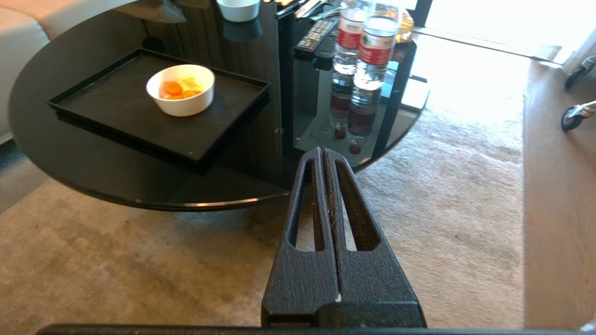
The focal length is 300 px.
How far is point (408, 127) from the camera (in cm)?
54.9
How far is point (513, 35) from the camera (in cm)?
162.8
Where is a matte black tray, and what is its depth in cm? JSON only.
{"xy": [106, 105], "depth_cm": 57.4}
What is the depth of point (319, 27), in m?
0.771
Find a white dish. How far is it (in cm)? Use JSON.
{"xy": [185, 107], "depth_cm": 53.0}
